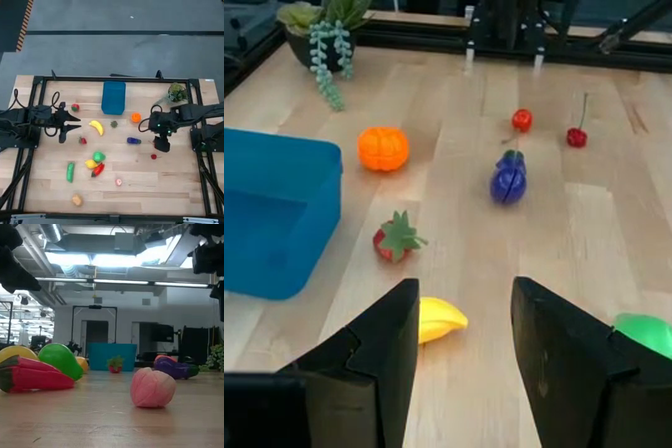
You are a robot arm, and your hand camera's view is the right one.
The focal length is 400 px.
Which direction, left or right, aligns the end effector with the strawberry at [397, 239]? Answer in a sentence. With the gripper as reference, the strawberry at [397, 239] sits to the left.
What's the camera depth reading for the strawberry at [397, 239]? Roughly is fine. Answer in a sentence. From where the picture was taken, the strawberry at [397, 239] is about 32 centimetres away.
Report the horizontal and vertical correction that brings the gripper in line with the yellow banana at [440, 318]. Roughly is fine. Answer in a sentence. The planar move that aligns the end effector with the yellow banana at [440, 318] is 0 centimetres left and 9 centimetres down.
